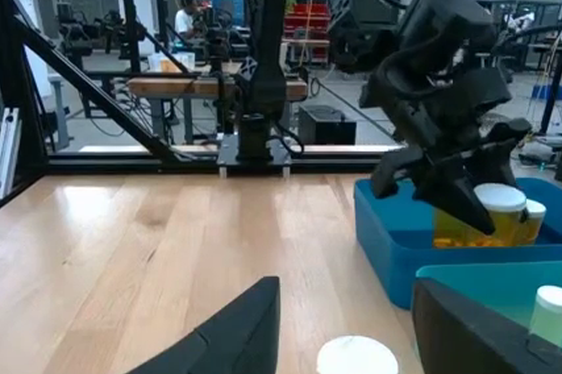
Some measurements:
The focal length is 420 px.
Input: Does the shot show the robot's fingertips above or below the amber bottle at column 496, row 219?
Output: below
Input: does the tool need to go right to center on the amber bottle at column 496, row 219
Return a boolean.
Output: true
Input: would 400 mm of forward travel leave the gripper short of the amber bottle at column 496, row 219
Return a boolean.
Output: false
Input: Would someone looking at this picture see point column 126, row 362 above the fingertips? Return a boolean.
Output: false
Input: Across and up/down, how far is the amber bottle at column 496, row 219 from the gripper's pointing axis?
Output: 165 mm to the right and 70 mm down
